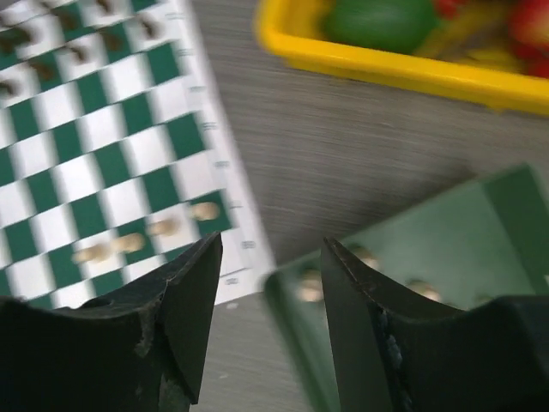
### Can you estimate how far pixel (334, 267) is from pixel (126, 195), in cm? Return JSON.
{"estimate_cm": 25.0}

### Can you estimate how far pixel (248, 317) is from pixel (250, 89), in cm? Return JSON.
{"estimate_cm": 20.1}

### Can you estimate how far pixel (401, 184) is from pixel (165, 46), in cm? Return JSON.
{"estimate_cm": 24.6}

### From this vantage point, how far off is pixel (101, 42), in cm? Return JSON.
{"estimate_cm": 31.5}

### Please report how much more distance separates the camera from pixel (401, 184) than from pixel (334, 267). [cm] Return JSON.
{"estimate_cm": 16.7}

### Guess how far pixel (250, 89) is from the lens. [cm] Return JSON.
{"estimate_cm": 30.0}

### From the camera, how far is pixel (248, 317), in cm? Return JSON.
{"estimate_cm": 29.2}

